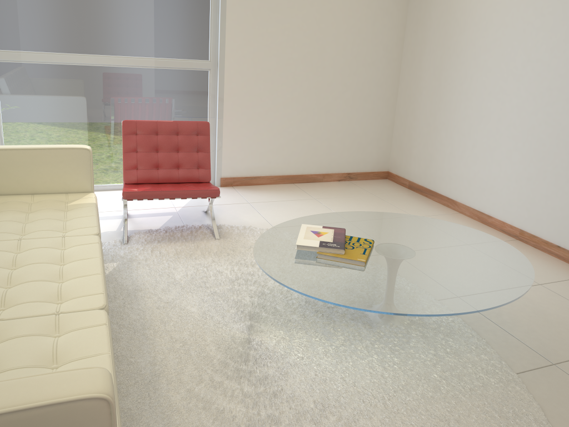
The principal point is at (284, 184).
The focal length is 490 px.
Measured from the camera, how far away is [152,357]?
2.30 m

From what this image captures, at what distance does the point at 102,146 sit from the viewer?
4.67m

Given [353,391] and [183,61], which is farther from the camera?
[183,61]

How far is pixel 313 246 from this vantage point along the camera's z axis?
8.39ft

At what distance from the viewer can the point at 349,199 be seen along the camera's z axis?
197 inches

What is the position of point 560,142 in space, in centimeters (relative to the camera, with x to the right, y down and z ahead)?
(211, -32, 375)

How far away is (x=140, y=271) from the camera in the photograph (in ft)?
10.3

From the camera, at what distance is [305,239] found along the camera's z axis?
2639 mm

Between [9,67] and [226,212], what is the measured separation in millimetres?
2233

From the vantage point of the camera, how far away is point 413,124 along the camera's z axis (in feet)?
17.8

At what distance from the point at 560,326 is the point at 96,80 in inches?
161

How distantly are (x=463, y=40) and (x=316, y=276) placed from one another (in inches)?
131

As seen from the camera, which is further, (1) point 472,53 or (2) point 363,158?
(2) point 363,158

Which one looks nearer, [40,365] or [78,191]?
[40,365]

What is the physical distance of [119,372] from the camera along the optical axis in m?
2.18

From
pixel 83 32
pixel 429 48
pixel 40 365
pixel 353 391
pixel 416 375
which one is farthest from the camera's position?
pixel 429 48

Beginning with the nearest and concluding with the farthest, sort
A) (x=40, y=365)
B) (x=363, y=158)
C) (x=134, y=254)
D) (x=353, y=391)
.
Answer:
(x=40, y=365) → (x=353, y=391) → (x=134, y=254) → (x=363, y=158)

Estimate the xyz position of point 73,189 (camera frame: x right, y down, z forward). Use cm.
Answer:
(-138, 3, 322)

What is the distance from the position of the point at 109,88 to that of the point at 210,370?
3.17 m

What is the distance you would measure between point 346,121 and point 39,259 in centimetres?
388

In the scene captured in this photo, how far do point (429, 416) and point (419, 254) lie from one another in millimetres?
865

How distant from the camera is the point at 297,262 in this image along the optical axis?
8.11 ft

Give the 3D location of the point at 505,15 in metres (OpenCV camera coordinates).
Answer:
(1.88, -1.44, 4.18)
